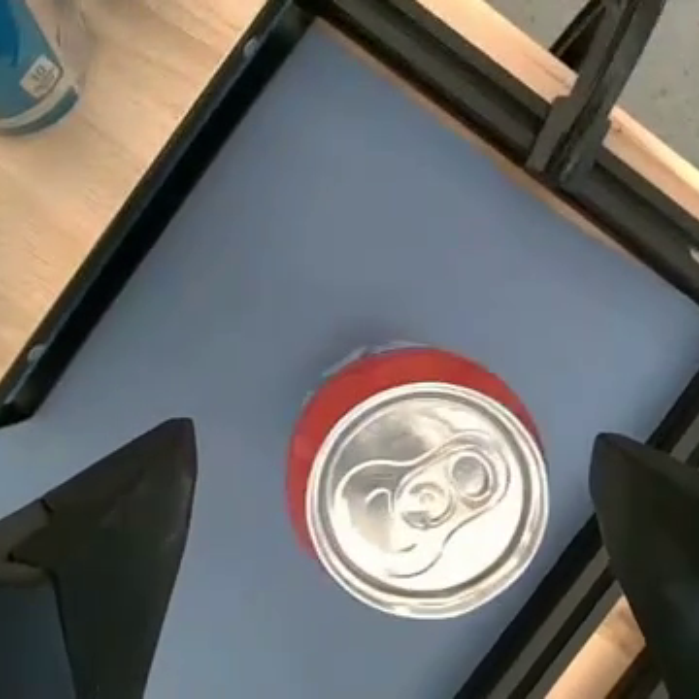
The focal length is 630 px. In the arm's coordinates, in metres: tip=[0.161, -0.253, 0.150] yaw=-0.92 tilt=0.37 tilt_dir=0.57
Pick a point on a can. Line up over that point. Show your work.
Can: at (418, 488)
Going straight down, the gripper lands at: (382, 439)
Offset right in the image ≈ 0.008 m
Offset up in the image ≈ -0.010 m
Image right, in the arm's axes = (cos(yaw), sin(yaw)) = (cos(-0.92), sin(-0.92)) = (0.606, -0.796)
Image up, in the arm's axes = (-sin(yaw), cos(yaw)) = (0.796, 0.606)
Move = offset right × image right + offset up × image up = 0.008 × (0.606, -0.796) + (-0.010) × (0.796, 0.606) = (-0.003, -0.012) m
Goal = tip + move = (0.161, -0.253) + (-0.003, -0.012) = (0.158, -0.265) m
Distance to move = √((-0.003)² + (-0.012)²) = 0.012 m
Lined up before moving (within 0.02 m)? 0.012 < 0.02, so yes
